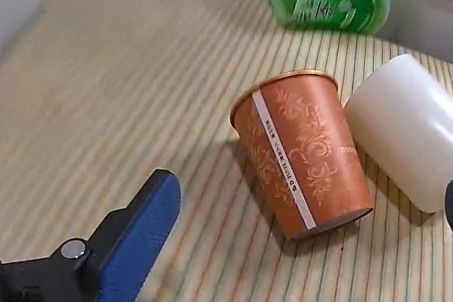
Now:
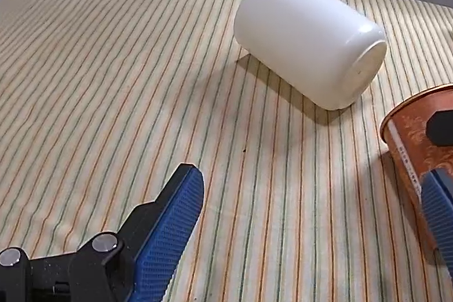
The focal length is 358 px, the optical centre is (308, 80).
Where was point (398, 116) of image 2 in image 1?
out of view
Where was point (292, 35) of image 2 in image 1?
[414, 138]
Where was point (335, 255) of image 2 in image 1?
out of view
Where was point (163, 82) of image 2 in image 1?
hidden
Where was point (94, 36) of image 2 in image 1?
[172, 75]
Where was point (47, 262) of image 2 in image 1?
on the gripper
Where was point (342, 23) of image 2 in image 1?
out of view
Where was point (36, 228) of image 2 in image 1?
out of view
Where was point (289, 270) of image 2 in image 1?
out of view
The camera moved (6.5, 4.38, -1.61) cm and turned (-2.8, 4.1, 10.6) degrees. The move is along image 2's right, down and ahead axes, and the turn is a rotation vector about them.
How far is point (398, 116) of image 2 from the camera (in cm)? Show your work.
In image 1: out of view, so can't triangulate
Estimated depth ≈ 20.9 cm
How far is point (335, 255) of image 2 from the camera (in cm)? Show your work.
In image 1: out of view, so can't triangulate
Estimated depth ≈ 18.2 cm
